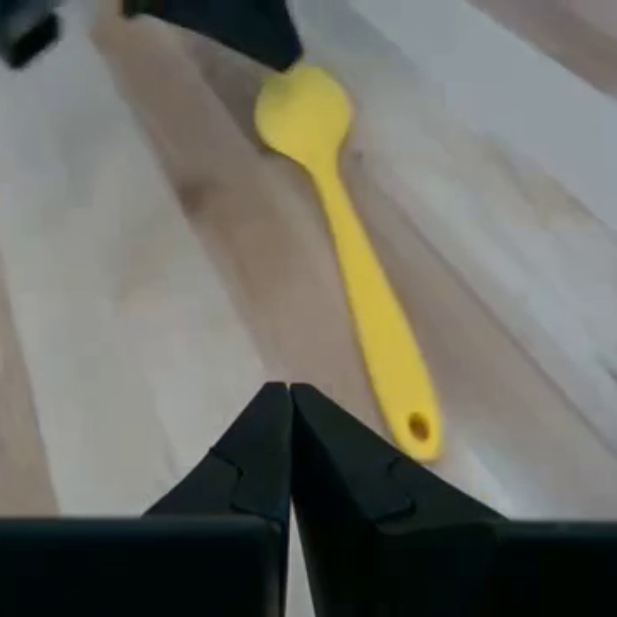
In the real world, how wide is the handle at pixel <398, 371>? Roughly is fine. Say it as you would aloud.
Answer:
Two centimetres
From where this photo was taken, how far away is the handle at pixel <398, 371>? Roughly is fine. Say it as you would aloud.
Answer:
Nineteen centimetres
